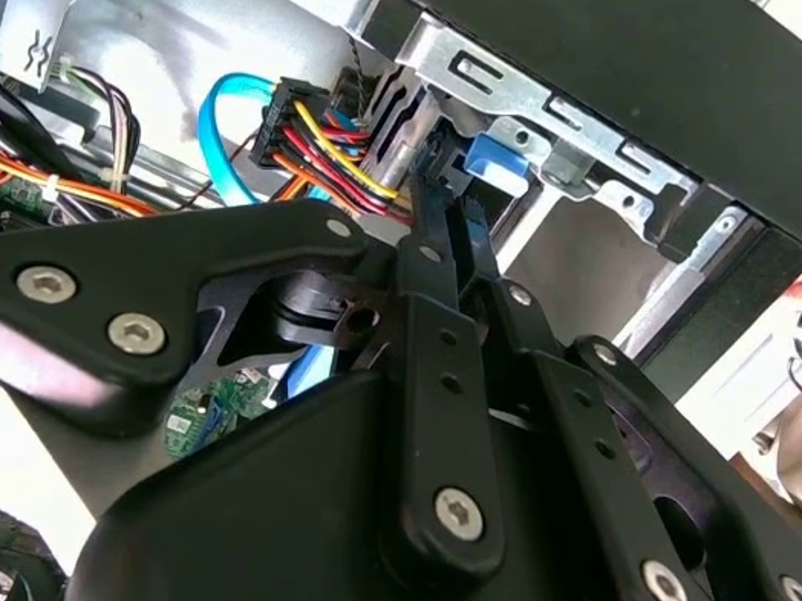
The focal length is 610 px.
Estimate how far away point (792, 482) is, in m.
0.49
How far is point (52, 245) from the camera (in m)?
0.08
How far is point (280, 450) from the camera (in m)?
0.07
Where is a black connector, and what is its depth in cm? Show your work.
Position in the image: (280, 113)
Edges: (260, 165), (310, 84)
Apparent span = √((310 - 260)² + (165 - 84)²) = 95 px
Real span ≈ 2.5 cm
Distance = focal length · real span / apparent span = 610 · 2.5 / 95 = 16.1 cm
